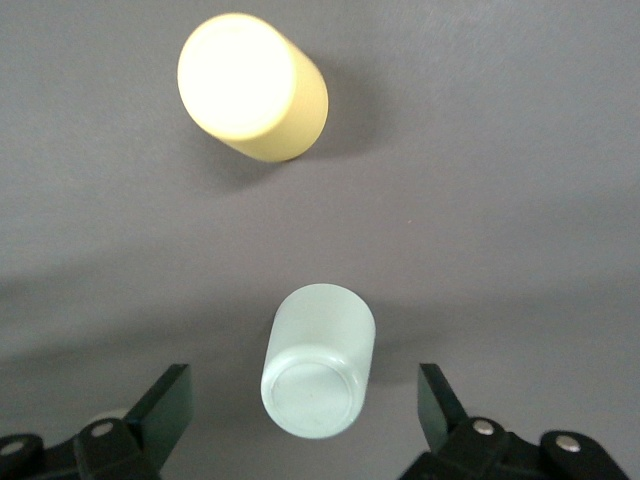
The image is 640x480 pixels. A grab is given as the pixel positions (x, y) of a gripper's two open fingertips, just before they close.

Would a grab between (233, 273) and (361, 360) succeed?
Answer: No

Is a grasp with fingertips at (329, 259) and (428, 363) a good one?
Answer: No

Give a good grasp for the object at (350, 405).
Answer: [[251, 349], [384, 368]]

